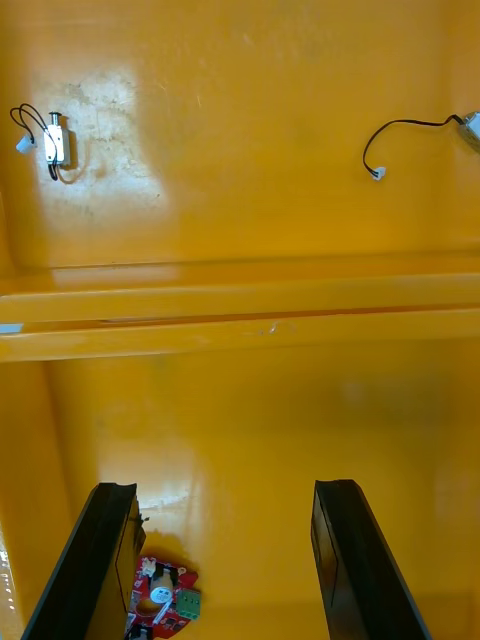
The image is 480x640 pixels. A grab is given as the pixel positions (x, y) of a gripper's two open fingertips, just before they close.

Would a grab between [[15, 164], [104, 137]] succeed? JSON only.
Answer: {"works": true}

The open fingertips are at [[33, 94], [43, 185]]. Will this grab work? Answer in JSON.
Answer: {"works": false, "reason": "slips"}

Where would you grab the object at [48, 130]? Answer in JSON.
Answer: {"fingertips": [[46, 81], [68, 196]]}

